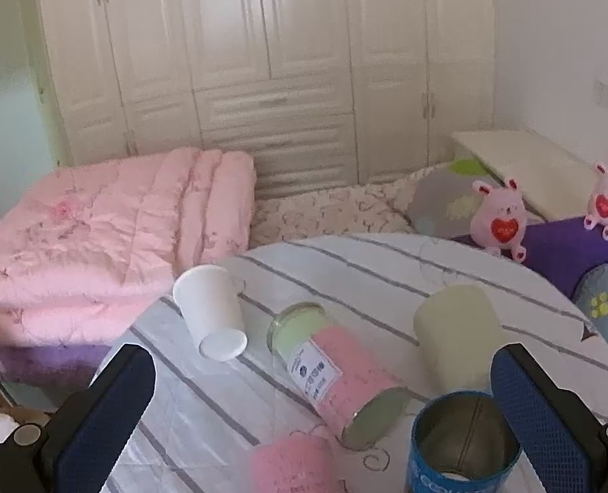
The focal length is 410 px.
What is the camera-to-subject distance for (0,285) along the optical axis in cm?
84.6

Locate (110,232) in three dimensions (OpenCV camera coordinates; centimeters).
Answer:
(-54.0, -3.5, 104.8)

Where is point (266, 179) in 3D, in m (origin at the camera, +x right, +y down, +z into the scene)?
(-0.200, -0.352, 2.115)

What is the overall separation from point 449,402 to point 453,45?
203.0 centimetres

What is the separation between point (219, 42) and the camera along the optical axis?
1.75 m

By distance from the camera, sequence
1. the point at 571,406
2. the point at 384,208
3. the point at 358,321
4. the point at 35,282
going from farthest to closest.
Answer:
1. the point at 384,208
2. the point at 35,282
3. the point at 358,321
4. the point at 571,406

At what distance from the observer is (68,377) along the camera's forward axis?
3.121 feet

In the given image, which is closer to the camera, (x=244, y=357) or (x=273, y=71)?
(x=244, y=357)

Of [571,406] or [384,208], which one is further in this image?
[384,208]

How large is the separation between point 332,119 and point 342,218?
0.71 m

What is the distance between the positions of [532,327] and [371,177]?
5.998 ft

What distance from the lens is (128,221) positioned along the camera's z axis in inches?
43.04

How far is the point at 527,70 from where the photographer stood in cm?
153.4

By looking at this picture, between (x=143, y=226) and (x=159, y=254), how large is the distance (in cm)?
16.8

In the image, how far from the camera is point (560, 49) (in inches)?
49.50

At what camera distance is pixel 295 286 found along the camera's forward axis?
19.81 inches

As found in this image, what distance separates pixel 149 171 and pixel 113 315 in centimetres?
68.4

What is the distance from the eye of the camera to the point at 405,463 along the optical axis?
28.6cm

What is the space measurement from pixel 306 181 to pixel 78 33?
4.825 feet

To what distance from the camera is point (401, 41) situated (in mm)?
1782

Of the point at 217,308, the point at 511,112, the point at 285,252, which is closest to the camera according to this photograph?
the point at 217,308

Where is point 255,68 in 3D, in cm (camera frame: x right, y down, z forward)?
(-24.1, -85.6, 183.2)

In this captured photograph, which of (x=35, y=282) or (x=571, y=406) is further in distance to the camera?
(x=35, y=282)
